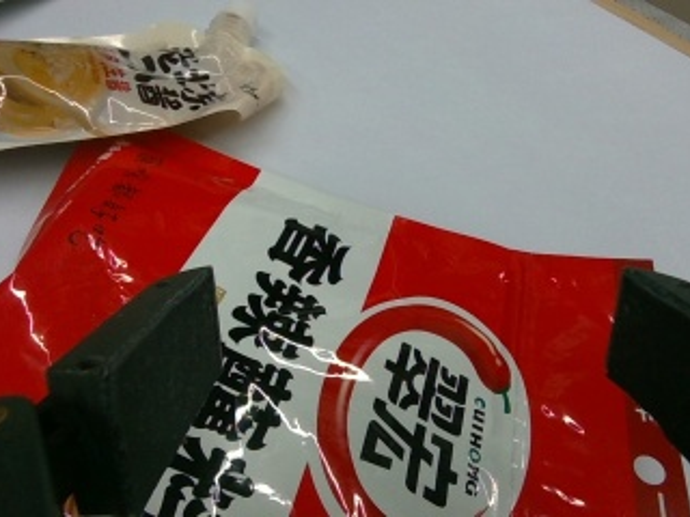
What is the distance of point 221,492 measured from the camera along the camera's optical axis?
0.120 metres

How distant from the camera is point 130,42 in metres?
0.233

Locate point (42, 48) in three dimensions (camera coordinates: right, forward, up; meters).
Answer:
(-0.119, 0.192, 0.083)

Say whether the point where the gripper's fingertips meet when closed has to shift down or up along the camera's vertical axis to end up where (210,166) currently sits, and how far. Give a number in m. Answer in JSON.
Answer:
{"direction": "up", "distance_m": 0.042}

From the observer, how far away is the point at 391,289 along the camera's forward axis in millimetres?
169

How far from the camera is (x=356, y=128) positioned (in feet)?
0.743

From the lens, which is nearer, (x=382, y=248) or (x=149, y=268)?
(x=149, y=268)

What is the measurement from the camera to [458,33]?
297 mm

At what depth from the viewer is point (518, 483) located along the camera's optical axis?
0.421 ft

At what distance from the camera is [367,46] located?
0.887ft

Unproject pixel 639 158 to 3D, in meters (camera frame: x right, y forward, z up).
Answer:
(0.165, 0.250, 0.056)

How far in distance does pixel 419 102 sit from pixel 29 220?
183 millimetres

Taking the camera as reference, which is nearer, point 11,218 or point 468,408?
point 468,408

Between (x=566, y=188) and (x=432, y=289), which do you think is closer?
(x=432, y=289)

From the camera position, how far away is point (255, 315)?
15.1 centimetres

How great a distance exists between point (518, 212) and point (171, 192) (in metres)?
0.146

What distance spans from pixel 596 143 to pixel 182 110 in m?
0.214

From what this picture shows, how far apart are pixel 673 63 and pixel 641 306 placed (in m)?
0.341

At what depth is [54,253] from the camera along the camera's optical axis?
13.6 centimetres

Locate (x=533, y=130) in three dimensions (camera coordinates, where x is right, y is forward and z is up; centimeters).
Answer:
(10.3, 24.9, 7.0)

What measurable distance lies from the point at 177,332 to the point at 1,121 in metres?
0.135

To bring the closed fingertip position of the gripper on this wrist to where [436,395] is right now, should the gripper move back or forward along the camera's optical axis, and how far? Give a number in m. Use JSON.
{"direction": "forward", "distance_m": 0.033}

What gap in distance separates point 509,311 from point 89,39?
22.8cm

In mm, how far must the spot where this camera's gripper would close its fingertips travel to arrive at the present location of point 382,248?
70

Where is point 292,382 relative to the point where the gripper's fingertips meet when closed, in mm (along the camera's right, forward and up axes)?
(-31, 28, -30)

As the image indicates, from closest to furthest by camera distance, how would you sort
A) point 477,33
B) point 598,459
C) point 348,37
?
point 598,459 < point 348,37 < point 477,33

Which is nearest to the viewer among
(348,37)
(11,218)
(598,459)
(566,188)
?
(598,459)
